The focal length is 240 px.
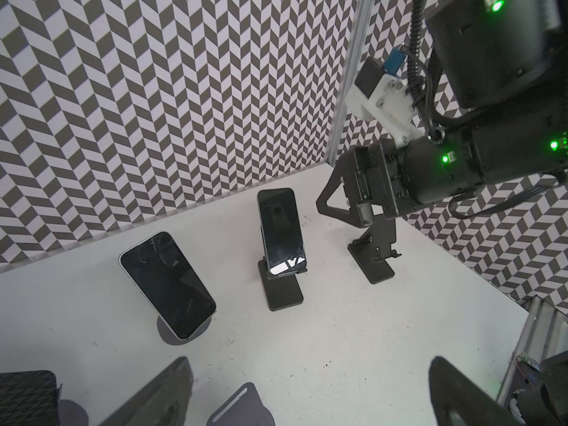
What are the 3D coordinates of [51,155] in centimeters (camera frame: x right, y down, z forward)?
(-39.3, -9.0, 44.1)

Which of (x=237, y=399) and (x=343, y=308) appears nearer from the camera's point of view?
(x=237, y=399)

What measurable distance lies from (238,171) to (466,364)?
0.663m

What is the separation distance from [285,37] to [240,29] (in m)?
0.118

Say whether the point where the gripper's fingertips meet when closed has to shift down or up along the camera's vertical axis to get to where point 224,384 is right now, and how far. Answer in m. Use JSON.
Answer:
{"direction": "down", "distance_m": 0.189}

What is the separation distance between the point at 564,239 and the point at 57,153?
39.04 inches

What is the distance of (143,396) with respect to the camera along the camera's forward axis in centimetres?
7.2

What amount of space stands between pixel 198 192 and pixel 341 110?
528 millimetres

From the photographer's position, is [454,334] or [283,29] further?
[283,29]

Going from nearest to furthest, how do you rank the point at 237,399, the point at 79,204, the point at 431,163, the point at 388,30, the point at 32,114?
the point at 431,163
the point at 237,399
the point at 32,114
the point at 79,204
the point at 388,30

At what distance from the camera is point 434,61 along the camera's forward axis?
0.154 meters

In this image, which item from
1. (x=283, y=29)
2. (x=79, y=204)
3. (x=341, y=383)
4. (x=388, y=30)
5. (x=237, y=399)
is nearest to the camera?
(x=237, y=399)

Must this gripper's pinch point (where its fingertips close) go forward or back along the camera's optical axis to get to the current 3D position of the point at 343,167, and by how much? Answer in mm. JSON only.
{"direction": "forward", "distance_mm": 131}

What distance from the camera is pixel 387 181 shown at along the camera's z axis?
0.667 ft

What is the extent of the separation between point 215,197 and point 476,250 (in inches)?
28.47

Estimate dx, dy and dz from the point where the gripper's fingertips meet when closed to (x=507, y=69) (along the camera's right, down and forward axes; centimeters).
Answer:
(11.5, -13.0, 3.5)

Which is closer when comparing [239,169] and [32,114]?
[32,114]

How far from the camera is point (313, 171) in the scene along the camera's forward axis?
826 millimetres

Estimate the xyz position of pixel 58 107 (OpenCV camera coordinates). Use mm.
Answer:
(-354, -154, 414)

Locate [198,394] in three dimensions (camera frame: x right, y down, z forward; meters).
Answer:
(-0.125, 0.250, 0.344)

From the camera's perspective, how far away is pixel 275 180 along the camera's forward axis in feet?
2.580

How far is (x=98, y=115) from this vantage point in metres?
0.449

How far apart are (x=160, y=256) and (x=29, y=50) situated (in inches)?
12.43

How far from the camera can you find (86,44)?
396 mm

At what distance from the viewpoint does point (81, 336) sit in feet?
1.283

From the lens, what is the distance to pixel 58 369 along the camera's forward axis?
0.356 metres

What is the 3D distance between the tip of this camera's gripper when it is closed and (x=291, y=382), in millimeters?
335
